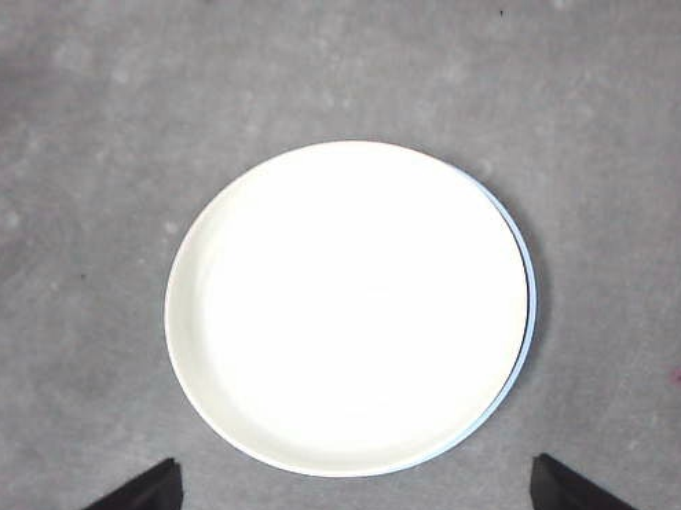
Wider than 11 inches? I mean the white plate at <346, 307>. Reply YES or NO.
NO
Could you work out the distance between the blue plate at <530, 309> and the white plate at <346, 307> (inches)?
4.2 inches
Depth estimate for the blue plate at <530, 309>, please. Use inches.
13.3 inches
